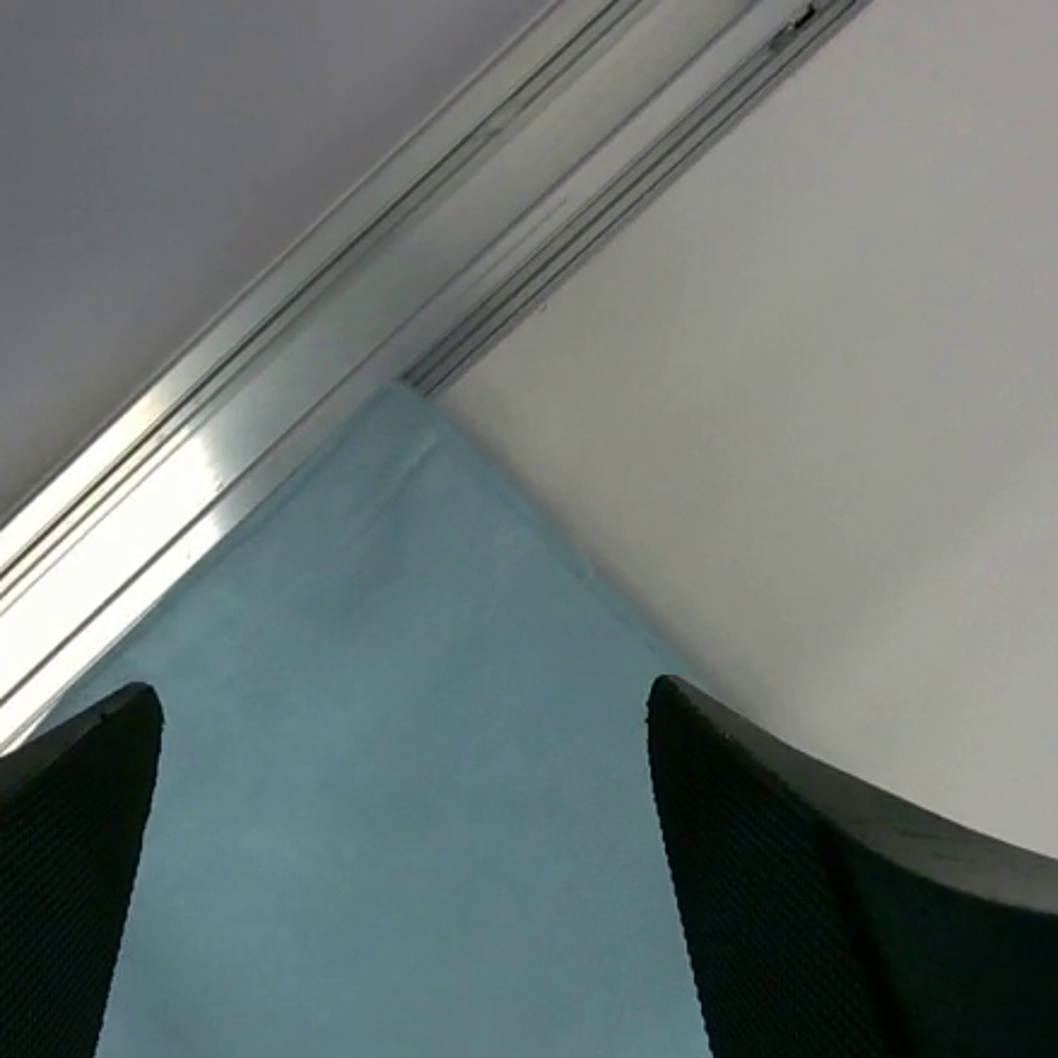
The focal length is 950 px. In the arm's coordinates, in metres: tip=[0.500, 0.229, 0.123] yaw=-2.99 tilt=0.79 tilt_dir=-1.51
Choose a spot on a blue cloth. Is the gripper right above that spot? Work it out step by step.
Blue cloth: pixel (406, 933)
Spot straight below the gripper: (368, 618)
Offset right in the picture ≈ 0.009 m
Offset up in the picture ≈ -0.085 m
Picture right, in the arm's axes = (cos(yaw), sin(yaw)) = (cos(-2.99), sin(-2.99)) = (-0.989, -0.151)
Picture up, in the arm's axes = (-sin(yaw), cos(yaw)) = (0.151, -0.989)
Move = offset right × picture right + offset up × picture up = 0.009 × (-0.989, -0.151) + (-0.085) × (0.151, -0.989) = (-0.022, 0.083) m
New position = tip + move = (0.500, 0.229) + (-0.022, 0.083) = (0.478, 0.312) m
Distance to move = √((-0.022)² + 0.083²) = 0.086 m
Lined up (within 0.02 m)? 0.086 ≥ 0.02, so no
